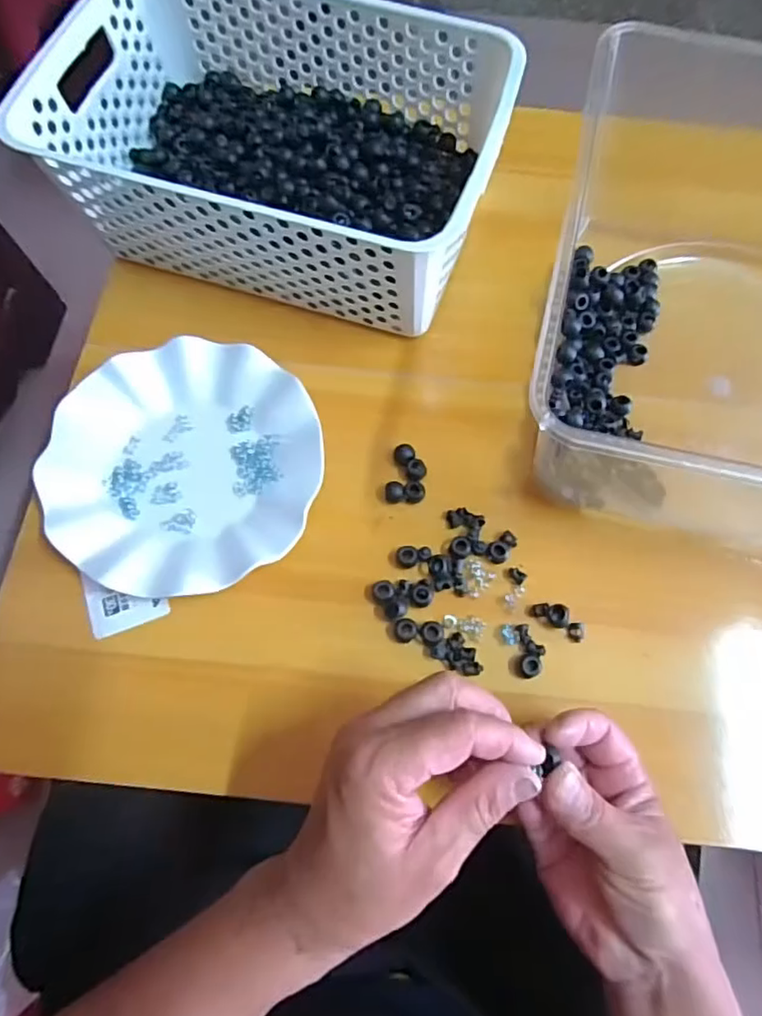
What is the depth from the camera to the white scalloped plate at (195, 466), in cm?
41.0
